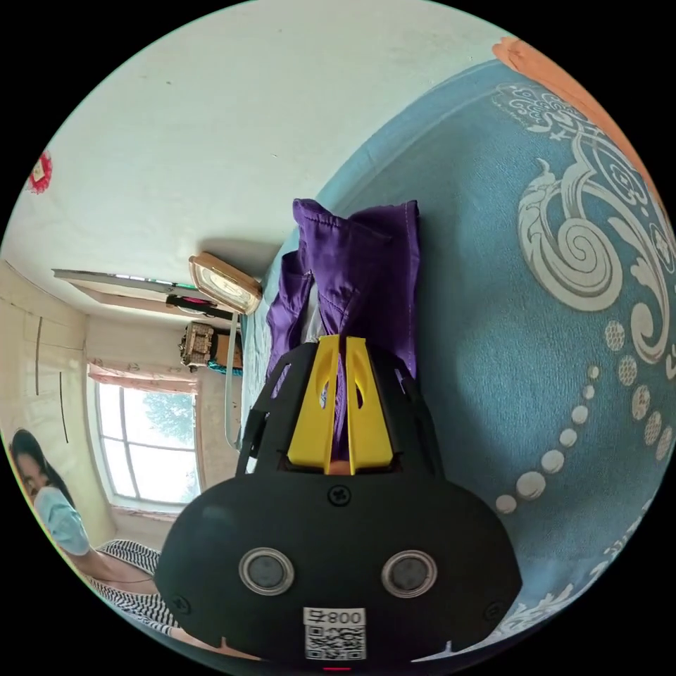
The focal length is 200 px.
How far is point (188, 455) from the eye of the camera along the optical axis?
2.060m

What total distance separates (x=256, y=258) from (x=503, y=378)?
69.7cm

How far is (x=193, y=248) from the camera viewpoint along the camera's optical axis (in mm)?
516

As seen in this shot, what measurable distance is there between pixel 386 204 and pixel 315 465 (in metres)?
0.216

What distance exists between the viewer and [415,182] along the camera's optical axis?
0.442 ft

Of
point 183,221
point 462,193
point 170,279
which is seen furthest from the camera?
point 170,279

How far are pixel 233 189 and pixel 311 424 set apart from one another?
50.0cm

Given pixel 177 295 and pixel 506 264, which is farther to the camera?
pixel 177 295

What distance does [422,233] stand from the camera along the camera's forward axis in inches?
5.27

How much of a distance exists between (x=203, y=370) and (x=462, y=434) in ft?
9.145

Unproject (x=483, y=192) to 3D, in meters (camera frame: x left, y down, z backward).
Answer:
(-0.096, -0.101, -0.087)

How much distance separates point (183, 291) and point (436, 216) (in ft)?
3.788

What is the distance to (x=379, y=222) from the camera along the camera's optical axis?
0.464 feet

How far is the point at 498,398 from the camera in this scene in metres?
0.084

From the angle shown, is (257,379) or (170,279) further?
(170,279)

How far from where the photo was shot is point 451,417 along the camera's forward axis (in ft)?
0.350

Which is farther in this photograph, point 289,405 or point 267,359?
point 267,359

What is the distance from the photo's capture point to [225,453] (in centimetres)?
221.4

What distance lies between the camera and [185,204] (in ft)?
1.097

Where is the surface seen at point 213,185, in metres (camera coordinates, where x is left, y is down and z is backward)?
(0.284, -0.352, -0.298)

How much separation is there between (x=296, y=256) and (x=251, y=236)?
0.870ft

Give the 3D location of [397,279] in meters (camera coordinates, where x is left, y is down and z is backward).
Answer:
(-0.041, -0.046, -0.134)

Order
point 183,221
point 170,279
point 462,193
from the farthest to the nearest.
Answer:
1. point 170,279
2. point 183,221
3. point 462,193
